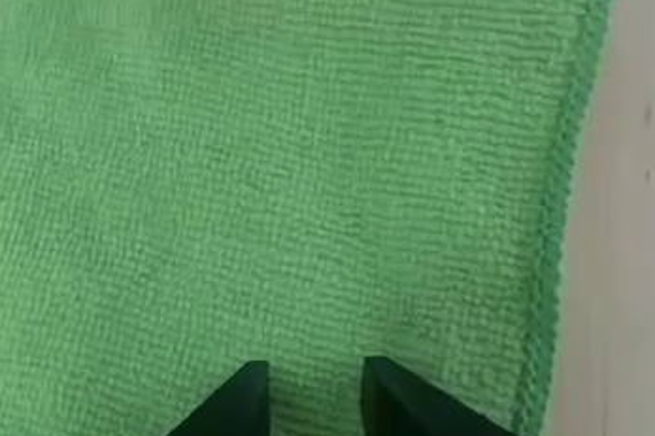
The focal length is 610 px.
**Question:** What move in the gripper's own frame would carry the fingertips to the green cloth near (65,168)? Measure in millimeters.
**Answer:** left: 49, up: 34 and forward: 27

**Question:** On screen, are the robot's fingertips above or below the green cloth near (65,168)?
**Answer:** below

